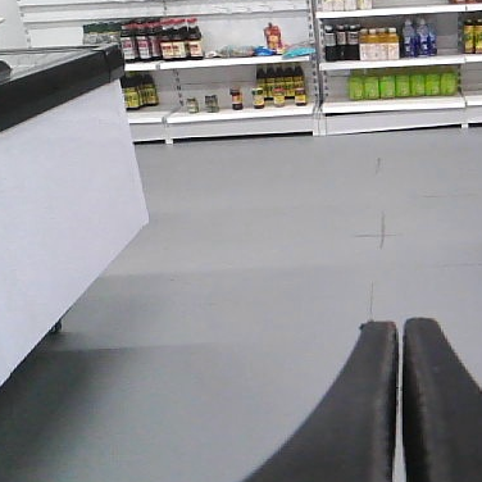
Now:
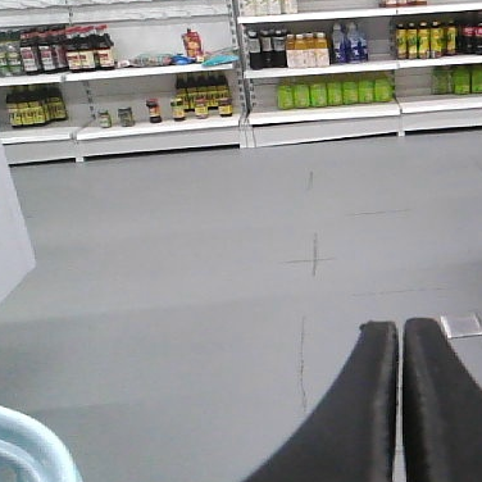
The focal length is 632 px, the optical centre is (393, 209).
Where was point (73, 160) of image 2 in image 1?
[163, 142]
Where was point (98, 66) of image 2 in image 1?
[188, 55]
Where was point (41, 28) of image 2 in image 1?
[139, 20]
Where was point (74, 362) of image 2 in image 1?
[174, 309]
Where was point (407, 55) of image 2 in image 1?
[473, 50]
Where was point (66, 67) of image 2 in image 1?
[160, 56]
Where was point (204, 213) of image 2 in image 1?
[281, 191]
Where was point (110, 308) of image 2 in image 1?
[202, 267]
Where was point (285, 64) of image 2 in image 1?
[357, 57]
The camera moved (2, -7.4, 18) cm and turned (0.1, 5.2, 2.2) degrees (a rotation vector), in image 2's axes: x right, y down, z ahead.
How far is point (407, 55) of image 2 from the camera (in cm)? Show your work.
Same point in image 1: (473, 50)
Lens distortion: small
Corrected for the turn = (473, 50) rotated by (-0.1, -5.2, -2.2) degrees = (409, 50)
Disparity in y = 50 - 55 = -5 px, too small to triangulate
Depth ≈ 386.0 cm
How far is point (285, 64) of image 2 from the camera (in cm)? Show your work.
Same point in image 1: (357, 57)
Lens distortion: small
Corrected for the turn = (357, 57) rotated by (-0.1, -5.2, -2.2) degrees = (293, 59)
Disparity in x = 293 - 285 = 8 px, too small to triangulate
Depth ≈ 380.1 cm
